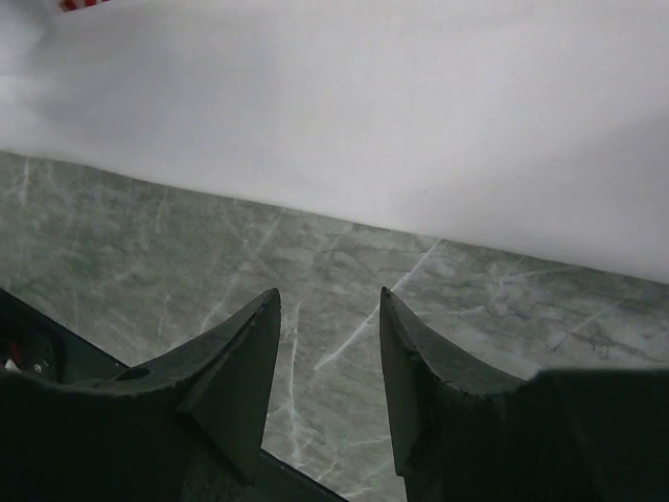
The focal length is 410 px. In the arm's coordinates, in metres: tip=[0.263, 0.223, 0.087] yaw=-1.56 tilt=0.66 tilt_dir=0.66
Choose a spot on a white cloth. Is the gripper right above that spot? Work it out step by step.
White cloth: pixel (503, 124)
Spot straight below the gripper: (397, 237)
Error right in the image: about 0.045 m
Error up in the image: about 0.058 m
Image right, in the arm's axes = (cos(yaw), sin(yaw)) = (cos(-1.56), sin(-1.56)) = (0.011, -1.000)
Image up, in the arm's axes = (-sin(yaw), cos(yaw)) = (1.000, 0.011)
Move = error right * image right + error up * image up = 0.045 * (0.011, -1.000) + 0.058 * (1.000, 0.011) = (0.058, -0.044) m
Target = tip + move = (0.263, 0.223) + (0.058, -0.044) = (0.321, 0.179) m
Length of the move = sqrt(0.058^2 + (-0.044)^2) = 0.073 m
Lined up (within 0.02 m)? 0.073 >= 0.02, so no
